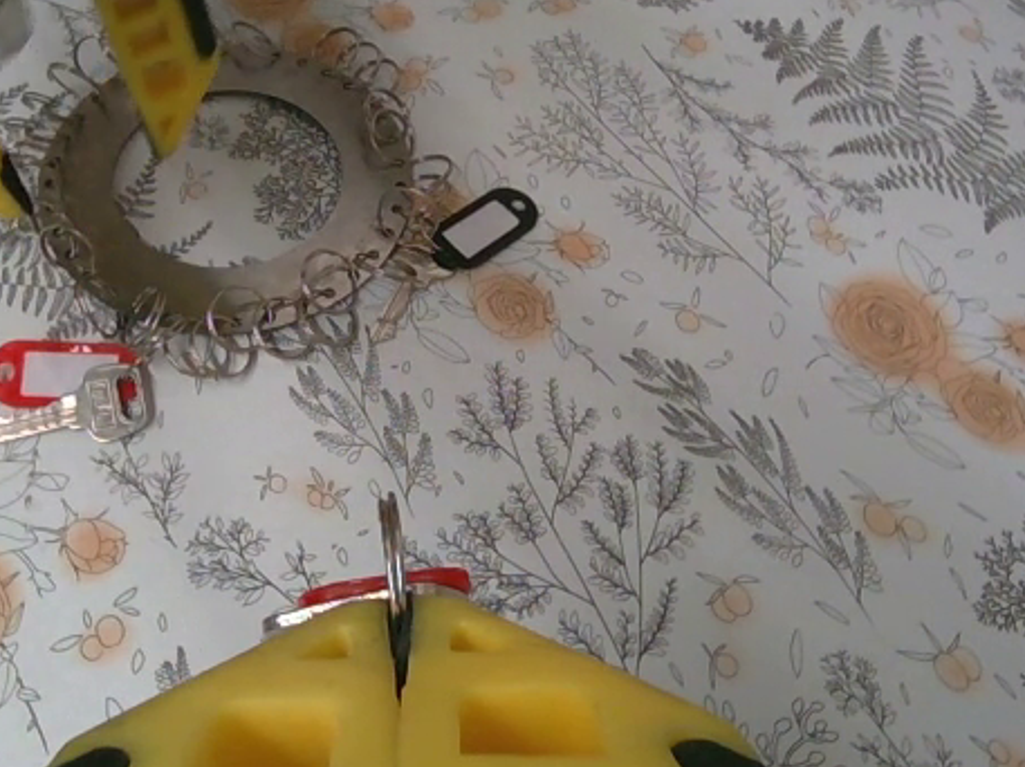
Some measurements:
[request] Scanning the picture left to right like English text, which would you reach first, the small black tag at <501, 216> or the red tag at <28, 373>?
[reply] the red tag
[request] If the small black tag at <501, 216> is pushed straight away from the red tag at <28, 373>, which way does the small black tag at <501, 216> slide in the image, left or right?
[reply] right
